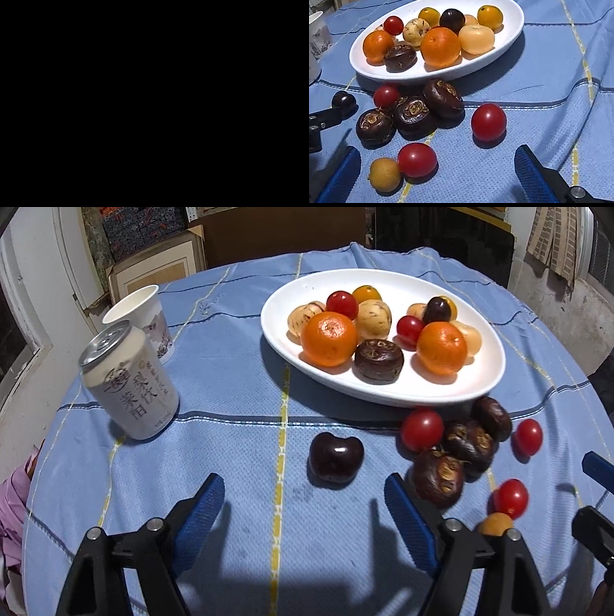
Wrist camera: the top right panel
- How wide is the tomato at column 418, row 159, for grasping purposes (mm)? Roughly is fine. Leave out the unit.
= 31
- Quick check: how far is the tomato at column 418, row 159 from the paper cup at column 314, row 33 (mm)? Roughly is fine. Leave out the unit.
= 357
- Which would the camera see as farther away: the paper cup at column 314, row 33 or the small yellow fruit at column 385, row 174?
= paper cup
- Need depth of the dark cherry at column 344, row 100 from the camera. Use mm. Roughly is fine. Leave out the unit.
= 239
